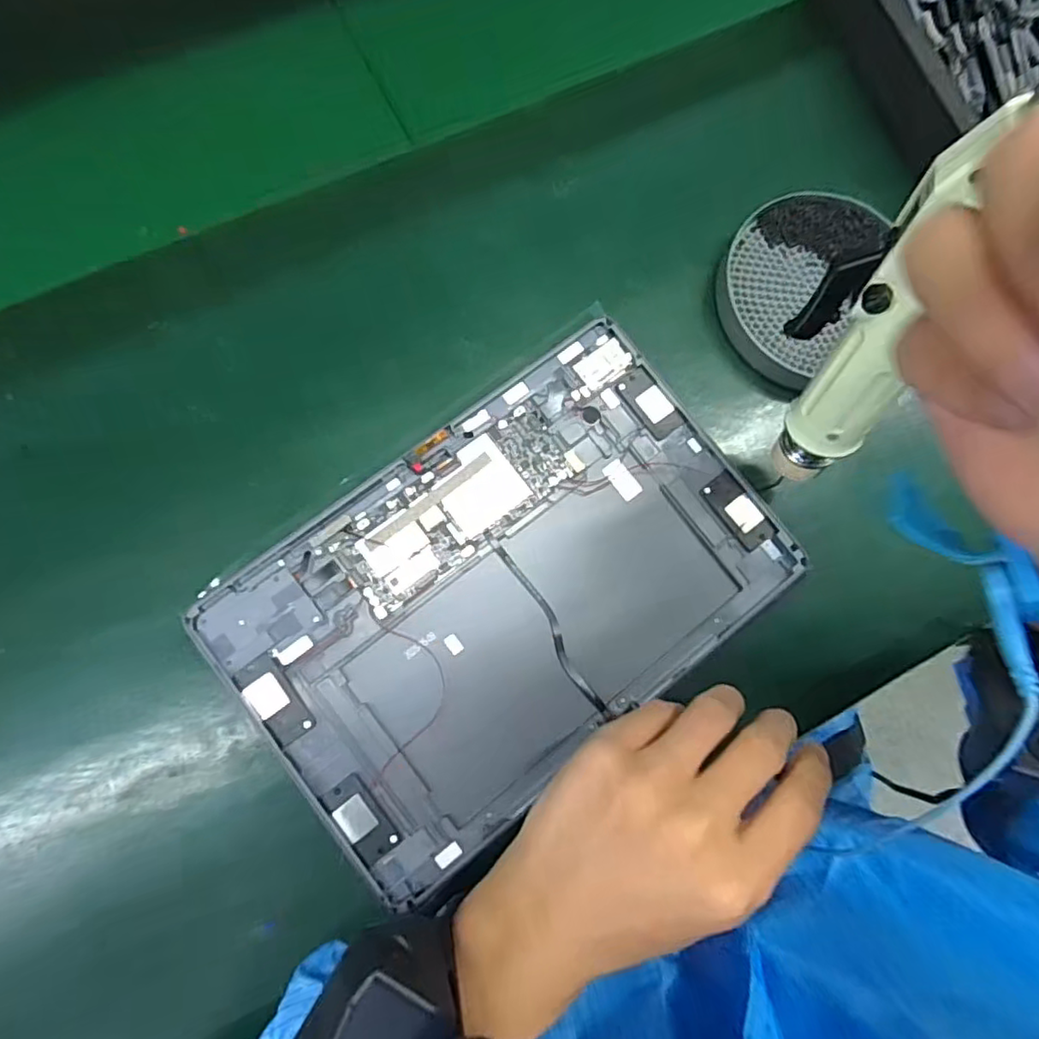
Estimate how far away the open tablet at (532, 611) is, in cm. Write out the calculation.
Edges: (289, 776), (724, 455)
Actual span ≈ 26.0 cm
Apparent span = √((724 - 289)² + (776 - 455)²) = 541 px
Focal length ≈ 620 px
Depth = focal length · actual span / apparent span = 620 · 26.0 / 541 = 29.8 cm
